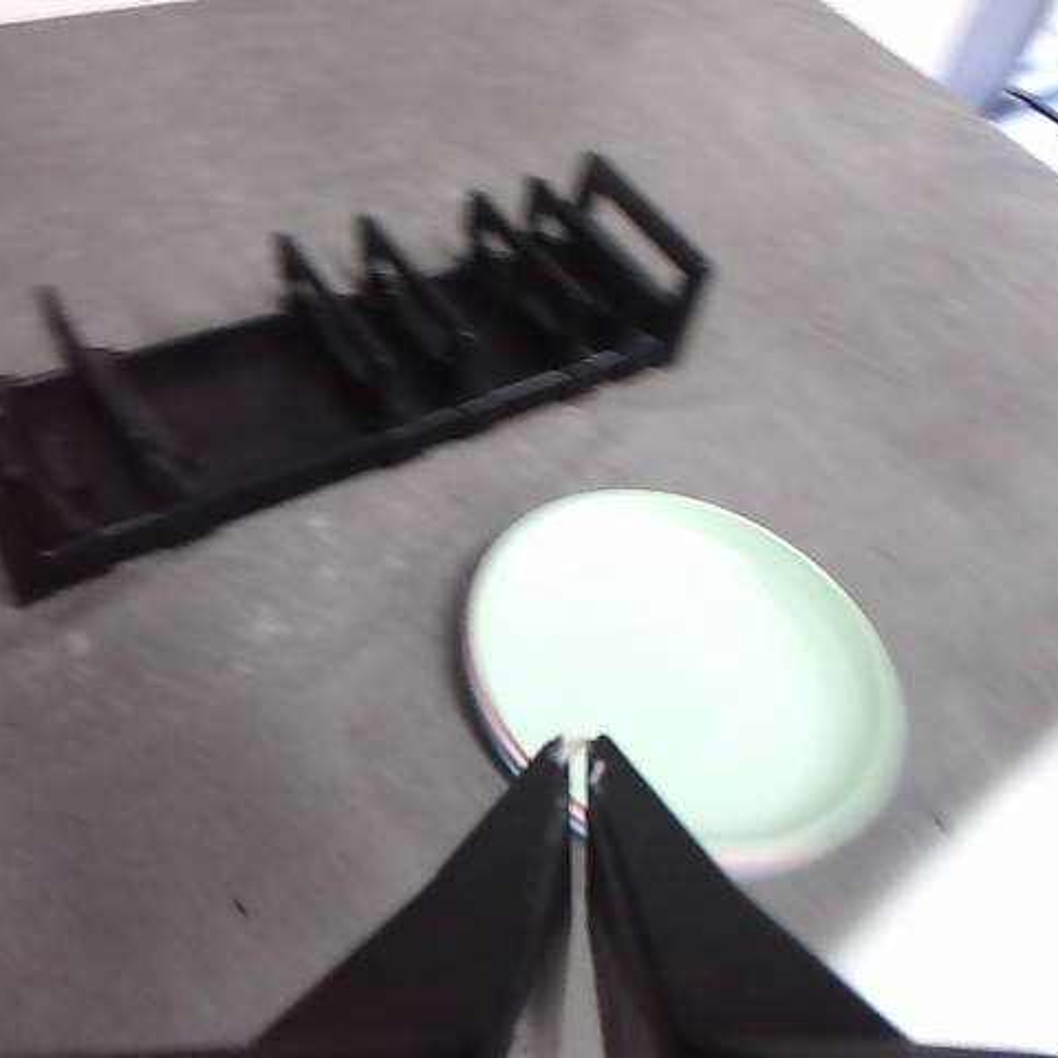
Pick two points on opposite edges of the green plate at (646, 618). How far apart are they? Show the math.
Physical size ≈ 22.0 cm
Edges: (477, 573), (898, 767)
Size in pixels = √((898 − 477)² + (767 − 573)²) = 464 px
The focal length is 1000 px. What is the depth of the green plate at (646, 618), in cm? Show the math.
Distance = focal length × physical size / size in pixels = 1000 × 22.0 / 464 = 47.4 cm
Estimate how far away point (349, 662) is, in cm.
46.7
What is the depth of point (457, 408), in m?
0.552
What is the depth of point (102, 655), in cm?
44.1
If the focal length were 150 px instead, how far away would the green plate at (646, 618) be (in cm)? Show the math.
Distance = focal length × physical size / size in pixels = 150 × 22.0 / 464 = 7.1 cm
